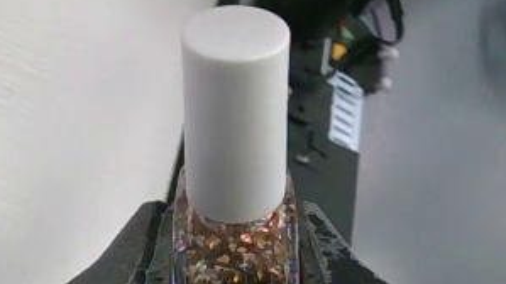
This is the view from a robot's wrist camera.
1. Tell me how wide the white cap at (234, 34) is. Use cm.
1.5 cm
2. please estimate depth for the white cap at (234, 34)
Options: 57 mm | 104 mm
104 mm
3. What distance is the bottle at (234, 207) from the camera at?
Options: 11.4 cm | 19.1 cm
11.4 cm
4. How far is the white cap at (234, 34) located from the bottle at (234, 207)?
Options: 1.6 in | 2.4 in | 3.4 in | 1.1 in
1.1 in
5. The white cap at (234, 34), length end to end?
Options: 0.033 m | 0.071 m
0.033 m
